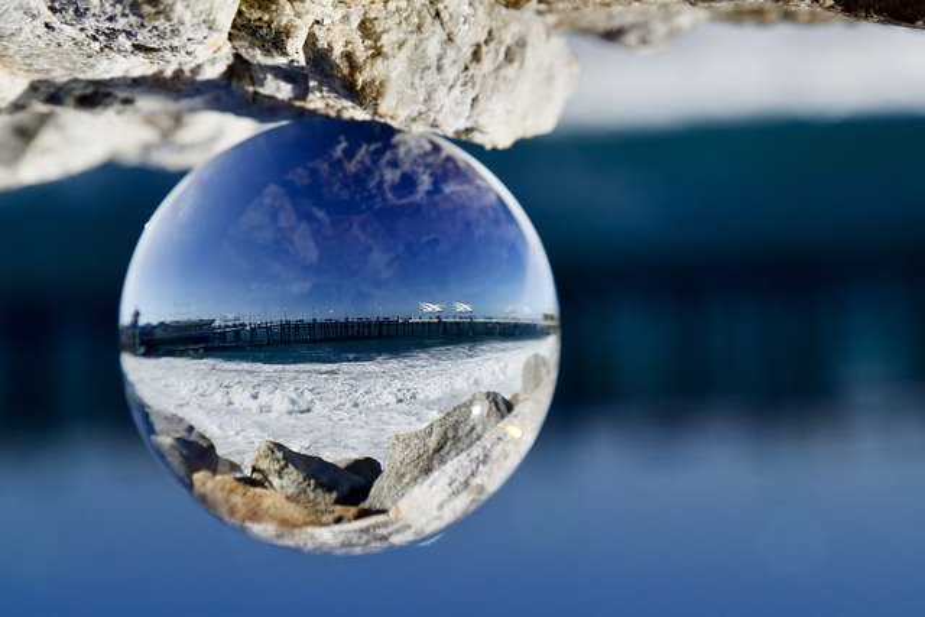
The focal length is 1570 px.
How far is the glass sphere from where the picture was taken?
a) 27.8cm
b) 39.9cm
a
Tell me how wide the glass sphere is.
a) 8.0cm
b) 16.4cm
a
